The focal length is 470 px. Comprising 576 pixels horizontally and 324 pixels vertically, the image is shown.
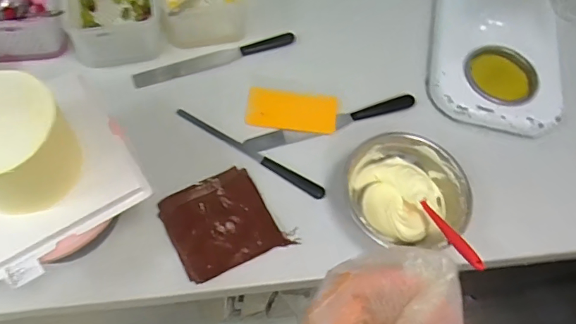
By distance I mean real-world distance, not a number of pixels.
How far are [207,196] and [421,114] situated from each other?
0.409m

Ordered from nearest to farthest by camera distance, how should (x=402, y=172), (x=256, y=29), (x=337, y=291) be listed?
(x=337, y=291)
(x=402, y=172)
(x=256, y=29)

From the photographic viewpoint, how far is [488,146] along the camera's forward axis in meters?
0.829

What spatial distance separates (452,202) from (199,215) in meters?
0.387

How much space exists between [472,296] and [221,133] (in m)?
0.994

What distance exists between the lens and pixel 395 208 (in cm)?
73.7

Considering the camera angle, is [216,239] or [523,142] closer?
[216,239]

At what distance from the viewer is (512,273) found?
131.3 cm

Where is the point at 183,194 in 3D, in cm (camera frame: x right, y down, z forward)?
(-16.2, 5.0, 71.4)

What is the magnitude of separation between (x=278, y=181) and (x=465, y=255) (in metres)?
0.293

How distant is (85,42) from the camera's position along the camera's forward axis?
2.538 feet

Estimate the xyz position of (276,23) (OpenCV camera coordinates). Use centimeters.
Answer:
(-2.3, -26.9, 90.2)

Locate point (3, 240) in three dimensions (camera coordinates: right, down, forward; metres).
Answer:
(-0.344, 0.095, 0.542)

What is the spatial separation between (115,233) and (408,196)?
457mm

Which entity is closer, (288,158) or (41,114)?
(41,114)

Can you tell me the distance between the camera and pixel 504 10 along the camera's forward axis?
3.000 feet

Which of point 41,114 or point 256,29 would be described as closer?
point 41,114

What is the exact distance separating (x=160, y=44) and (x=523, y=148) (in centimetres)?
66.3

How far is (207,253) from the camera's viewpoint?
2.209 feet

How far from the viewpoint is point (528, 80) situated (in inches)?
33.85

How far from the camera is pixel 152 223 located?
2.304 ft

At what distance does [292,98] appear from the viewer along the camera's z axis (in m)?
0.797

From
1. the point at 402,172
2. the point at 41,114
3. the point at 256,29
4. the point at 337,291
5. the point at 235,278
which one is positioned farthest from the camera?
the point at 256,29
